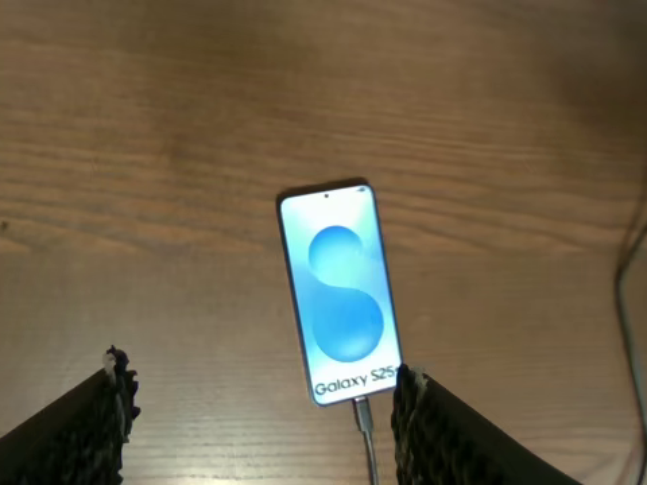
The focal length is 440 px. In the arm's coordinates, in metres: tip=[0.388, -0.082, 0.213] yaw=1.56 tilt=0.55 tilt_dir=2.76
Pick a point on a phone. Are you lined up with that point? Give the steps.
Phone: at (326, 213)
Going straight down, the gripper lands at: (197, 304)
Error right in the picture ≈ 0.091 m
Error up in the picture ≈ 0.066 m
Picture right, in the arm's axes = (cos(yaw), sin(yaw)) = (cos(1.56), sin(1.56)) = (0.011, 1.000)
Picture up, in the arm's axes = (-sin(yaw), cos(yaw)) = (-1.000, 0.011)
Move = error right × picture right + error up × picture up = 0.091 × (0.011, 1.000) + 0.066 × (-1.000, 0.011) = (-0.065, 0.092) m
Goal = tip + move = (0.388, -0.082) + (-0.065, 0.092) = (0.323, 0.010) m
Distance to move = √((-0.065)² + 0.092²) = 0.113 m
Lined up (within 0.02 m)? 0.113 ≥ 0.02, so no
